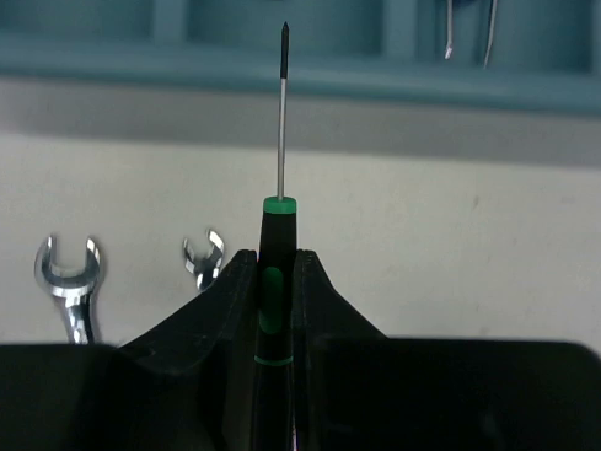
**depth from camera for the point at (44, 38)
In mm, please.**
196 mm

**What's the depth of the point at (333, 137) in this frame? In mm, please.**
298 mm

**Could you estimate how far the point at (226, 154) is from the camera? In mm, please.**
289 mm

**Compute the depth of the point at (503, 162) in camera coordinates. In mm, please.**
313 mm

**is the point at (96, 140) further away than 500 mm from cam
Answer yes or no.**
No

